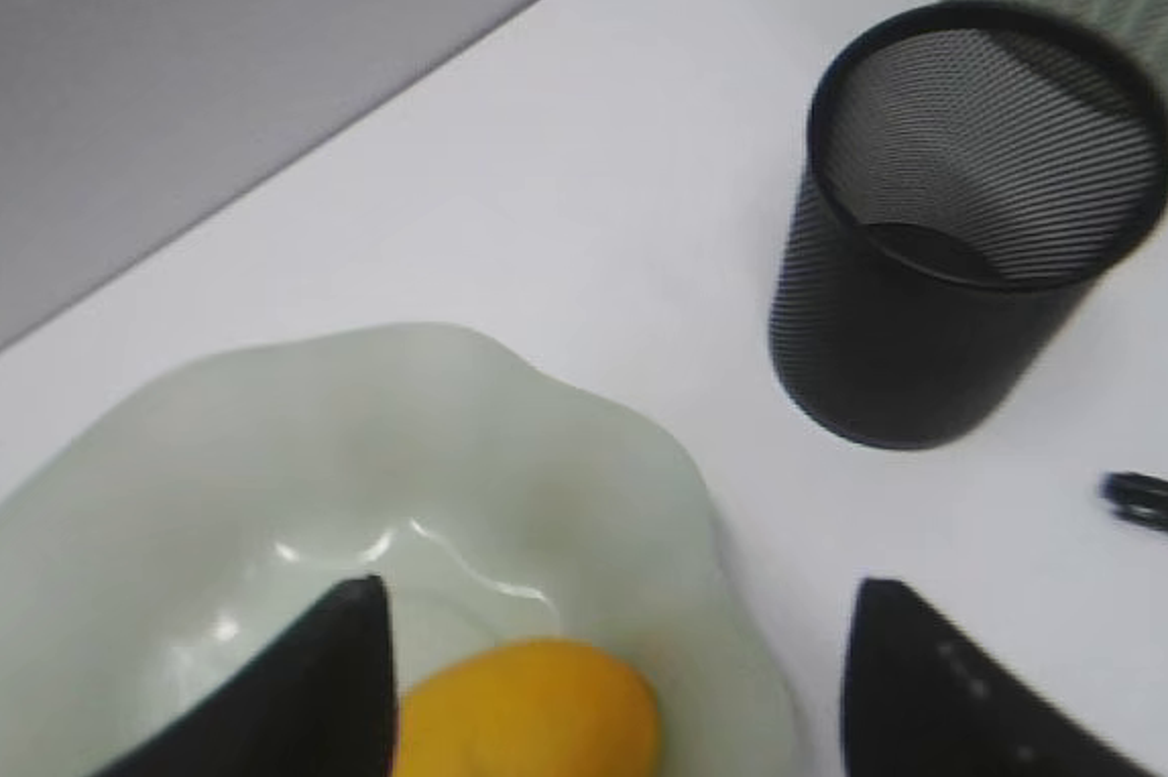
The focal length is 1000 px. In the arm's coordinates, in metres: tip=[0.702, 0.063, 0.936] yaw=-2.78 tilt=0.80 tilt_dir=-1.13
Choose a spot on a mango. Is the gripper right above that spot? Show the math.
Mango: at (521, 765)
Spot straight below the gripper: (644, 744)
Offset right in the picture: about -0.028 m
Offset up in the picture: about -0.006 m
Picture right, in the arm's axes = (cos(yaw), sin(yaw)) = (cos(-2.78), sin(-2.78)) = (-0.935, -0.354)
Picture up, in the arm's axes = (-sin(yaw), cos(yaw)) = (0.354, -0.935)
Move = offset right * picture right + offset up * picture up = -0.028 * (-0.935, -0.354) + (-0.006) * (0.354, -0.935) = (0.024, 0.016) m
New position = tip + move = (0.702, 0.063) + (0.024, 0.016) = (0.726, 0.079) m
Length of the move = sqrt(0.024^2 + 0.016^2) = 0.029 m
Lined up (within 0.02 m)? 0.029 >= 0.02, so no
